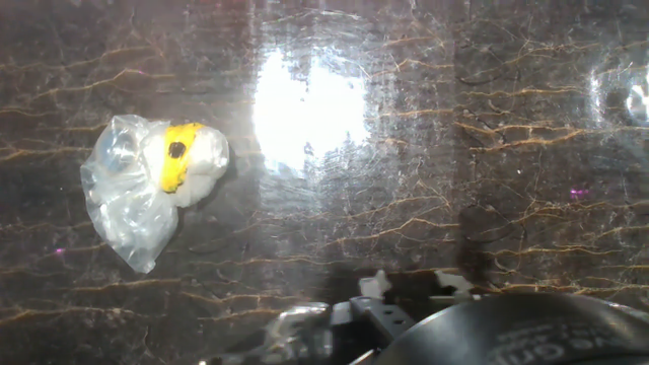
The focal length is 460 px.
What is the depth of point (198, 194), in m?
0.374
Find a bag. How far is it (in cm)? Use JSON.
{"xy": [154, 166], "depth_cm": 36.4}
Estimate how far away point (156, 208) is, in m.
0.374
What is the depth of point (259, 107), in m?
0.421
